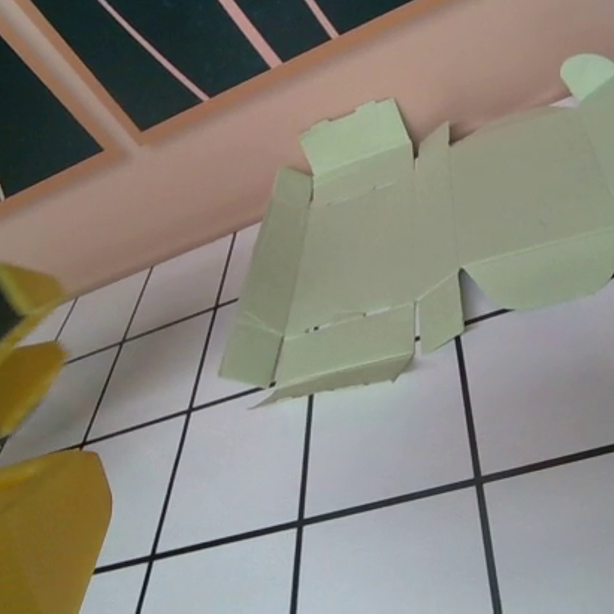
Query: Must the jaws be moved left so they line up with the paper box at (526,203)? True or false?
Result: false
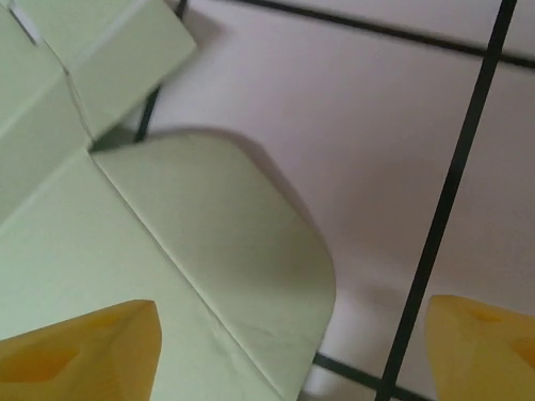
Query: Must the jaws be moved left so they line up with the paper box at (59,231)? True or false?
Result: true
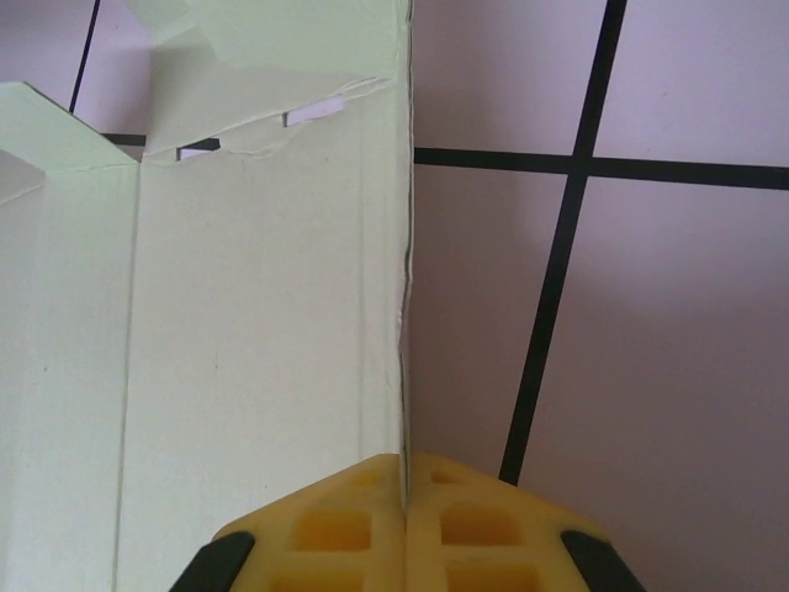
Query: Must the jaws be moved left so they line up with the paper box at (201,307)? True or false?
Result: true
